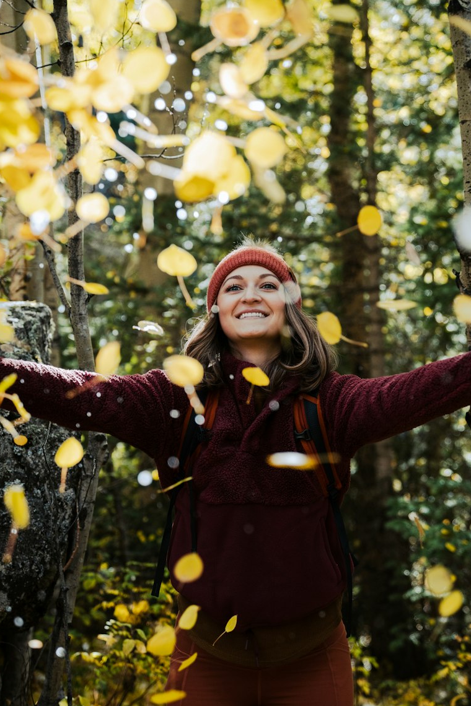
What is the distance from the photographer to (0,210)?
11.6ft

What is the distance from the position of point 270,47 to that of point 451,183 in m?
2.16

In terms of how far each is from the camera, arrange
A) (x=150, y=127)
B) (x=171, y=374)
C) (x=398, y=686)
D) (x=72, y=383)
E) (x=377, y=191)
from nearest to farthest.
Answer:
(x=150, y=127), (x=171, y=374), (x=72, y=383), (x=398, y=686), (x=377, y=191)

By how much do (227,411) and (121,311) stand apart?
11.8 ft

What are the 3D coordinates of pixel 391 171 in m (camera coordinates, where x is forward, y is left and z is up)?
(6.28, -1.57, 1.83)

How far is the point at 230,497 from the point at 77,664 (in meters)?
3.13

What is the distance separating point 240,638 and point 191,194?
1229 millimetres

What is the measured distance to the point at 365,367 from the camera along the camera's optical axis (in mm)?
6140

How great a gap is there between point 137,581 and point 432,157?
471 cm

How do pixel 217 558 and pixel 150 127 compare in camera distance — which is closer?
pixel 150 127

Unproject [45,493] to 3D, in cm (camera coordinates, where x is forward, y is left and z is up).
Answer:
(249, 74, -55)

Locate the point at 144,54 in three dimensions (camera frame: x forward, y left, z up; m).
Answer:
(1.09, 0.16, 0.51)

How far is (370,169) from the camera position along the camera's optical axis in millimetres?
6061

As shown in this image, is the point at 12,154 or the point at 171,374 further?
the point at 171,374

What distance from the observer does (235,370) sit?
6.39 feet

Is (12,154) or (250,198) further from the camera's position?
(250,198)

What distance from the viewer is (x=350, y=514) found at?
6370 millimetres

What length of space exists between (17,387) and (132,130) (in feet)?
2.59

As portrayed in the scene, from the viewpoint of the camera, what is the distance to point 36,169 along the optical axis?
3.78 ft

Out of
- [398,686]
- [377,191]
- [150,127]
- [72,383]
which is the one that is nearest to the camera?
[150,127]

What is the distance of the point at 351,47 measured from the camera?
6.20 meters

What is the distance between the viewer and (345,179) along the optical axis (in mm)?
6589

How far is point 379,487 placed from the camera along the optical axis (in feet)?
19.5
